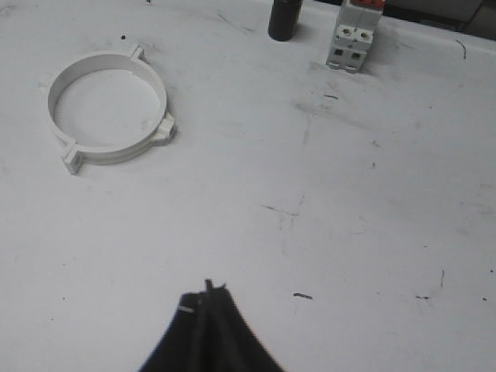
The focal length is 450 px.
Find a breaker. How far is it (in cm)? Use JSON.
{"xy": [360, 13], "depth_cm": 43.6}
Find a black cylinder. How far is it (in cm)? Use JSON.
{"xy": [285, 16], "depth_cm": 47.2}
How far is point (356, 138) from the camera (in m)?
0.45
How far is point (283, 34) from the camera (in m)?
0.49
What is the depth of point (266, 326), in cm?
36.2
